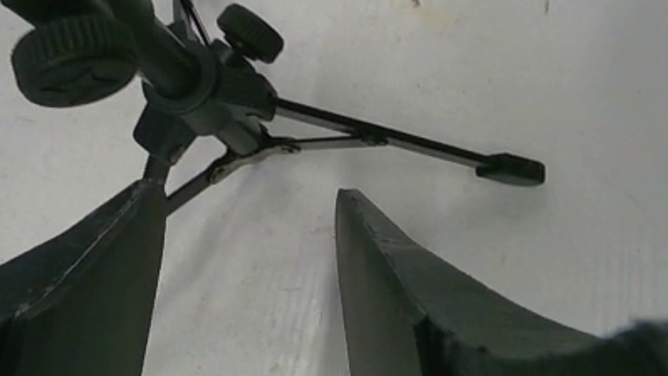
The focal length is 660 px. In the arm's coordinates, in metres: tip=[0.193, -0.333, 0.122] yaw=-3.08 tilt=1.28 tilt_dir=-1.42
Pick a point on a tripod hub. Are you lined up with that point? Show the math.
Tripod hub: at (213, 93)
Spot straight below the gripper: (343, 275)
Error right in the image ≈ -0.015 m
Error up in the image ≈ 0.035 m
Image right, in the arm's axes = (cos(yaw), sin(yaw)) = (cos(-3.08), sin(-3.08)) = (-0.998, -0.062)
Image up, in the arm's axes = (-sin(yaw), cos(yaw)) = (0.062, -0.998)
Move = error right * image right + error up * image up = -0.015 * (-0.998, -0.062) + 0.035 * (0.062, -0.998) = (0.017, -0.034) m
Goal = tip + move = (0.193, -0.333) + (0.017, -0.034) = (0.210, -0.367) m
Distance to move = sqrt(0.017^2 + (-0.034)^2) = 0.038 m
Lined up (within 0.02 m)? 0.038 >= 0.02, so no
